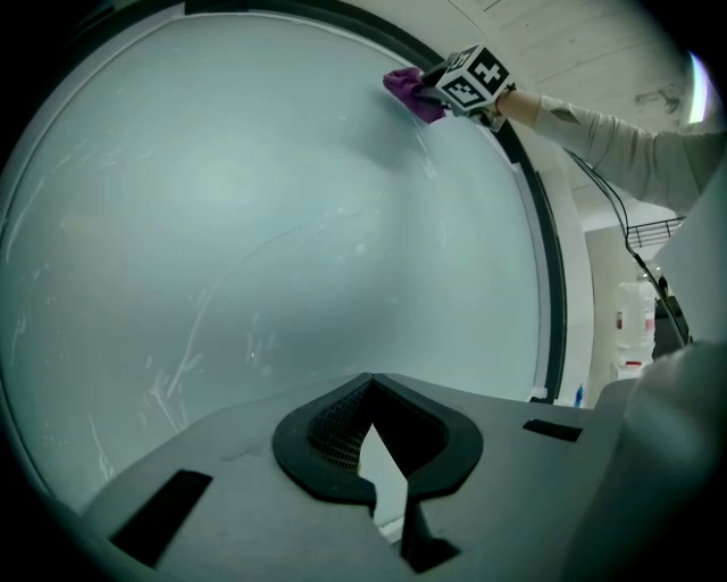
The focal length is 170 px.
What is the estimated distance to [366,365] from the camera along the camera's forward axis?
6.63 inches

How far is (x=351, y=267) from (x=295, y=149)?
145mm

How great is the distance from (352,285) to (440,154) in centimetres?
33.0

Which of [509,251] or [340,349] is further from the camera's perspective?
[509,251]

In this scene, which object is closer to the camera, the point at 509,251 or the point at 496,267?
the point at 496,267

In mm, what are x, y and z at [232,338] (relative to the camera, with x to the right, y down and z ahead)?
(-107, 40, 115)

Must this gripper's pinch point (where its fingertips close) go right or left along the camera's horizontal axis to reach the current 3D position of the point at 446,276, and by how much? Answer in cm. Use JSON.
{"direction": "right", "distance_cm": 11.3}

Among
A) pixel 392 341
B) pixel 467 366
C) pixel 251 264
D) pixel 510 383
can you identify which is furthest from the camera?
pixel 510 383

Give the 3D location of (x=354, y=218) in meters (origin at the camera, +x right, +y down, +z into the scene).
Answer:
(-0.011, -0.075, 0.175)

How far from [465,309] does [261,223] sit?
0.299 meters

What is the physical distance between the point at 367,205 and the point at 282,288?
128 mm

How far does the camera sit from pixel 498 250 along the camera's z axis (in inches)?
13.97

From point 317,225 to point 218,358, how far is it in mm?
145

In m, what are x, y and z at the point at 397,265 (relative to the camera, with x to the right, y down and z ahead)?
(0.036, -0.027, 0.196)

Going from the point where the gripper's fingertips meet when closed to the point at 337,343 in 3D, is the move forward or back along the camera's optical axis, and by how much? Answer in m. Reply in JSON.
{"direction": "forward", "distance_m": 0.046}

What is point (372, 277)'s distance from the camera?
0.588 feet

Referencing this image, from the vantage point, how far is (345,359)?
0.159 meters

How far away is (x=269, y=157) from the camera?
0.134 meters

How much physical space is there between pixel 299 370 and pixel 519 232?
2.575ft

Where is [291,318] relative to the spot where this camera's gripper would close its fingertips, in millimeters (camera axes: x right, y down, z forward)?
(-72, -28, 29)

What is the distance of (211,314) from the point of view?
109 mm

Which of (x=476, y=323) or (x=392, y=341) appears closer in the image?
(x=392, y=341)

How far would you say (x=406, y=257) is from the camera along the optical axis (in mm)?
204

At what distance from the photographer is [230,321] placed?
0.115 metres

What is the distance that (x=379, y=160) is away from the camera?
0.653 ft

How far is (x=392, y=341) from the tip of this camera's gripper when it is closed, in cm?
7.9

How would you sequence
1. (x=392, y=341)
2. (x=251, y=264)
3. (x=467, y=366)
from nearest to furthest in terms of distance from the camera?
(x=251, y=264)
(x=392, y=341)
(x=467, y=366)
